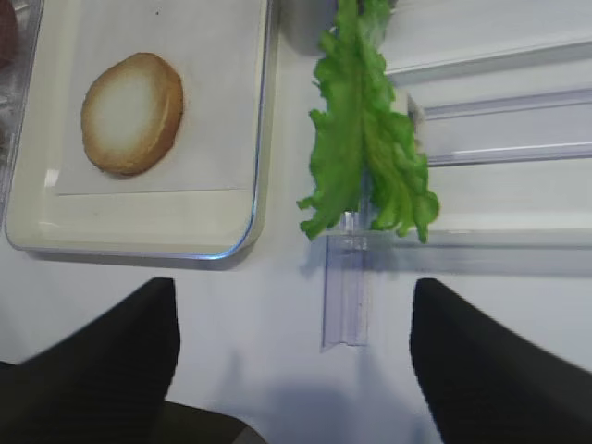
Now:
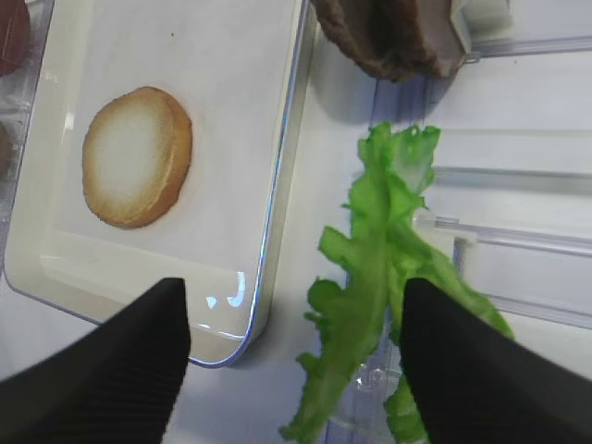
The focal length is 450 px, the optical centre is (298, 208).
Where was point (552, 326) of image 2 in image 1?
[483, 167]
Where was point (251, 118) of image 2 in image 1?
[233, 66]
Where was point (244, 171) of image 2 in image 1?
[231, 108]
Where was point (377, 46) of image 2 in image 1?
out of view
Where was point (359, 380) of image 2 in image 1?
[343, 247]
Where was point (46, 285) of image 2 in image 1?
[49, 243]
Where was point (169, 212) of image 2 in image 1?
[166, 155]
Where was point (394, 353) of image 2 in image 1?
[369, 218]
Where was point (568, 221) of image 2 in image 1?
[485, 91]
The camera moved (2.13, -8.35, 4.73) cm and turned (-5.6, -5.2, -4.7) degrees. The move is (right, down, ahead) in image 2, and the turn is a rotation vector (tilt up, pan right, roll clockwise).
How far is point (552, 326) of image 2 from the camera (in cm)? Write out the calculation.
Match in image 1: (483, 167)
Lens distortion: small
With the camera's turn undone = (483, 167) rotated by (5.6, 5.2, 4.7) degrees = (540, 137)
Shift in y = 137 - 326 = -189 px
Pixels from centre = 137 - 208 = -71 px
Depth = (focal length * move down - pixels from centre * move ahead) / shift = (450 * (-8.35) - (-71) * 4.73) / (-189) = (-3757.5 - (-335.83)) / (-189) = -3421.67 / (-189) = 18.1 cm
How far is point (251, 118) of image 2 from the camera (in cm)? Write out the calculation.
Match in image 1: (233, 66)
Lens distortion: small
With the camera's turn undone = (233, 66) rotated by (5.6, 5.2, 4.7) degrees = (287, 14)
Shift in y = 14 - 118 = -104 px
Pixels from centre = 14 - 208 = -194 px
Depth = (focal length * move down - pixels from centre * move ahead) / shift = (450 * (-8.35) - (-194) * 4.73) / (-104) = (-3757.5 - (-917.62)) / (-104) = -2839.88 / (-104) = 27.3 cm
